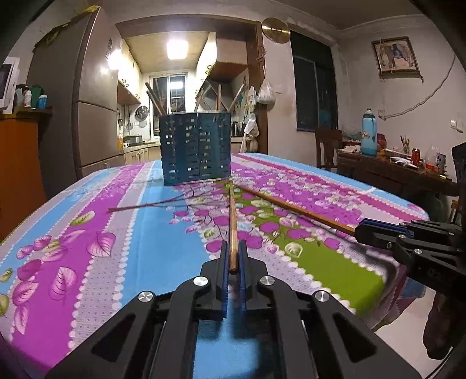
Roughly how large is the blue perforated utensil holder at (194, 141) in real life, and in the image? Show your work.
Real size: about 14.1 cm
Edges: (160, 150), (230, 145)
Size in pixels = sqrt((230 - 160)^2 + (150 - 145)^2) = 70 px
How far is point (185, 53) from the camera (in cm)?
217.2
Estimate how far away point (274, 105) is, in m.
1.526
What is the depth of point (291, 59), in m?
1.415
